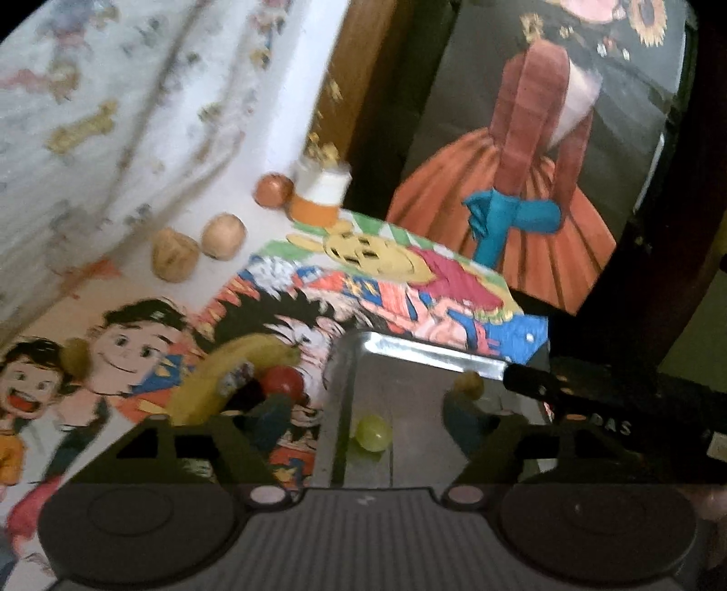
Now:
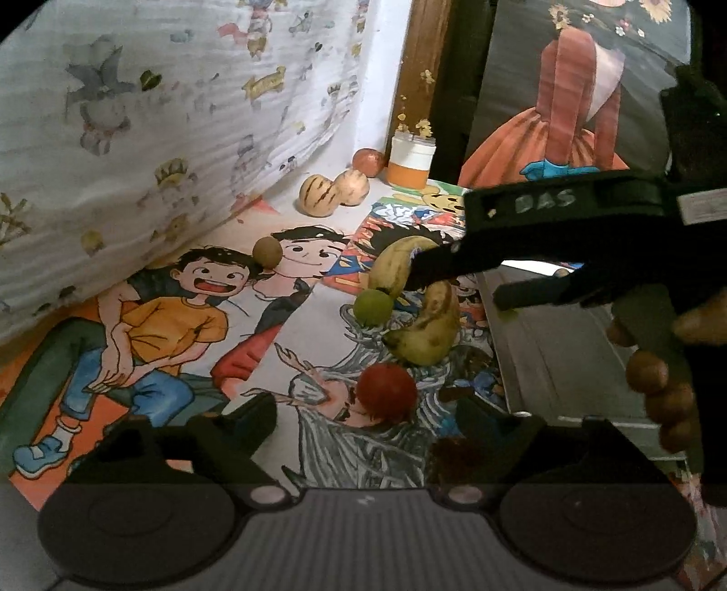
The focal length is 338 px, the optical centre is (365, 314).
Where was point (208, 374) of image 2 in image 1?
[5, 524]
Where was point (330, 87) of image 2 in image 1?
[203, 111]
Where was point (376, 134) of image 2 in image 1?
[289, 156]
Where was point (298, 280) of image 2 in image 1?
[101, 399]
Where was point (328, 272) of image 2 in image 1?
[138, 388]
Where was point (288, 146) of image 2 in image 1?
[137, 195]
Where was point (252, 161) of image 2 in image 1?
[75, 229]
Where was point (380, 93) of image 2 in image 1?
[298, 107]
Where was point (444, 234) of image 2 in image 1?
[325, 306]
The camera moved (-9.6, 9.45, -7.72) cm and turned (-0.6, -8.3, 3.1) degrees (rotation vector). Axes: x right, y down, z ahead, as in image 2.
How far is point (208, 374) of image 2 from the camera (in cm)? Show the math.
In image 1: (5, 524)
Lens distortion: too large to triangulate
Depth by eye ≈ 17.5 cm
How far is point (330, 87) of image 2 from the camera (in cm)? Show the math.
In image 1: (203, 111)
Lens distortion: too large to triangulate
Depth by eye ≈ 38.3 cm
